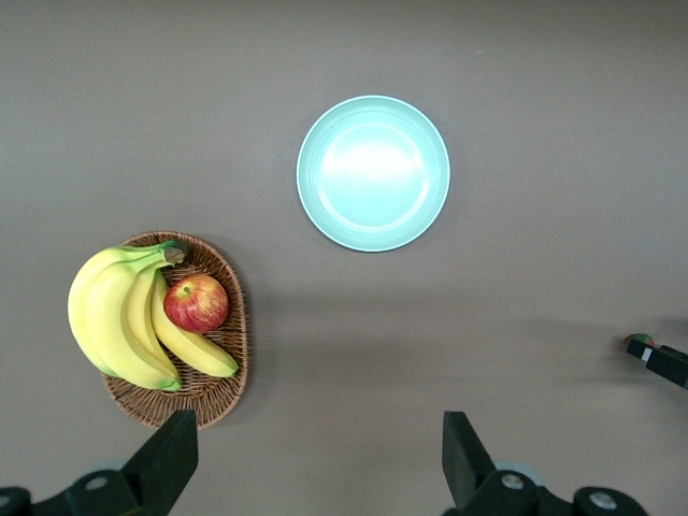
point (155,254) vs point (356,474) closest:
point (155,254)
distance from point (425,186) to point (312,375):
30.6cm
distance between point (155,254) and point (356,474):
42.0cm
